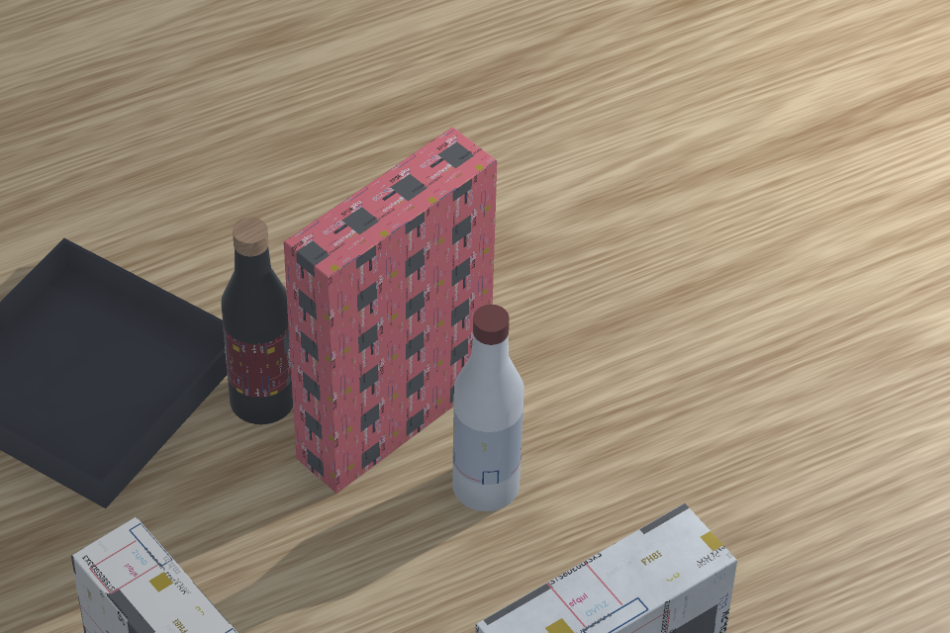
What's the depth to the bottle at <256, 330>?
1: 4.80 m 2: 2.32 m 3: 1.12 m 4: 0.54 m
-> 2: 2.32 m
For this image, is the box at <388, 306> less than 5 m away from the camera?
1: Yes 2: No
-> 1: Yes
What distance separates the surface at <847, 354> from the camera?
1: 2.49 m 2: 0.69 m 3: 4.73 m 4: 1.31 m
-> 1: 2.49 m
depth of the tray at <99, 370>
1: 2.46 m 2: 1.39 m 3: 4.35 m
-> 1: 2.46 m
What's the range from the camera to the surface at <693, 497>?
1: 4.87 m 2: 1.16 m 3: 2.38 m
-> 3: 2.38 m
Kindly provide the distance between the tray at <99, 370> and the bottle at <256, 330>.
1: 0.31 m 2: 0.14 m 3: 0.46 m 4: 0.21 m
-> 4: 0.21 m
